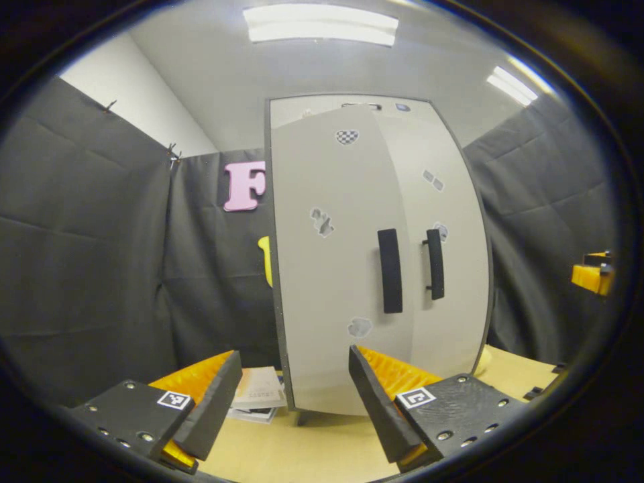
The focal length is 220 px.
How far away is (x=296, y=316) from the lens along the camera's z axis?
0.812 feet

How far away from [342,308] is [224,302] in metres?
0.81

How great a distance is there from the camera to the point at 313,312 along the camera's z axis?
24.4cm

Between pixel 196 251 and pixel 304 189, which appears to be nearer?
pixel 304 189

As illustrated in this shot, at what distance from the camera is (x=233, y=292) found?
0.88 meters

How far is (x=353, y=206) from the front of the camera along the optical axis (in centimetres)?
24.8

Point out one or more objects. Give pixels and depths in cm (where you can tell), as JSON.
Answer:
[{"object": "wooden desk", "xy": [289, 450]}, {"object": "shoe cabinet", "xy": [329, 281], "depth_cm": 24.5}]

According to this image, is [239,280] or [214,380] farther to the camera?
[239,280]

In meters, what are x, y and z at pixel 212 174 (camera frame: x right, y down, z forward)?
(-0.554, -0.400, 0.955)

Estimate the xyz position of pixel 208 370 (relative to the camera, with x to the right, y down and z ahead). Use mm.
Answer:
(-62, 86, 90)

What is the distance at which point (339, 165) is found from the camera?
25.8 centimetres

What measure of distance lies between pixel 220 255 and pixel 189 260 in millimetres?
157

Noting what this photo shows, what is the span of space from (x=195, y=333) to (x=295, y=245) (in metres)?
0.92

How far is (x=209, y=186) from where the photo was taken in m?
0.94

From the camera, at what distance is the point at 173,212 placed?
0.85 metres

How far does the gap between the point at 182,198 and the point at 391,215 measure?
40.40 inches

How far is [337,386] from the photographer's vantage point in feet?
0.74

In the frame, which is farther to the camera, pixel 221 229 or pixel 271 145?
pixel 221 229
